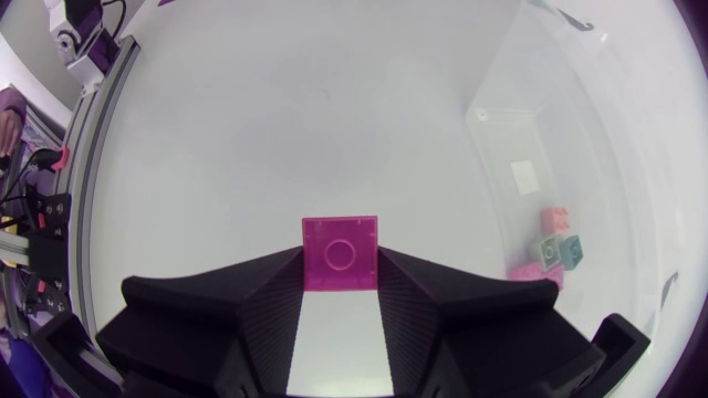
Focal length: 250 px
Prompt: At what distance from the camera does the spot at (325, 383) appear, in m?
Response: around 0.172 m

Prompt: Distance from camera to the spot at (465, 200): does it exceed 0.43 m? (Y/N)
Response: N

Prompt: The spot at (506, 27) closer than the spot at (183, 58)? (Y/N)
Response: N

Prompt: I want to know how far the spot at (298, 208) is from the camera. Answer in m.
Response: around 0.219 m

